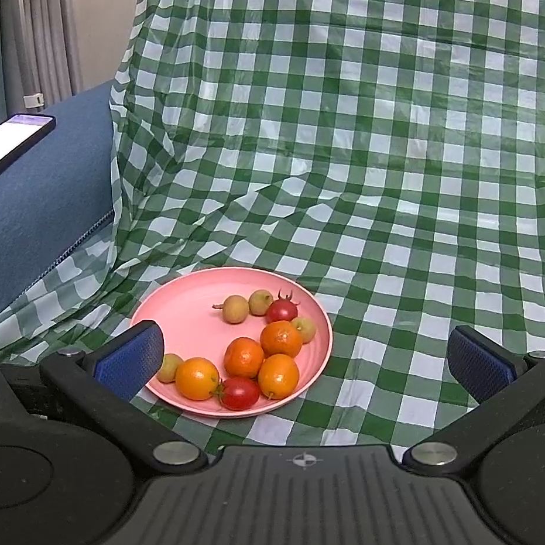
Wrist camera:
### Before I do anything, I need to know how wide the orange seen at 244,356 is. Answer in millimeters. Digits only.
34

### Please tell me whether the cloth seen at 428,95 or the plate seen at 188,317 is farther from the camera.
cloth

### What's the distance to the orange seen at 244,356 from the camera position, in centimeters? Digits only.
37.0

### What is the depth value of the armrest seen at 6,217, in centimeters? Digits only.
38.5

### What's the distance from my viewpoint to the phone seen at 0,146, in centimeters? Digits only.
42.6

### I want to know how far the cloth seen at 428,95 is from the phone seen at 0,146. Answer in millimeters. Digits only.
637

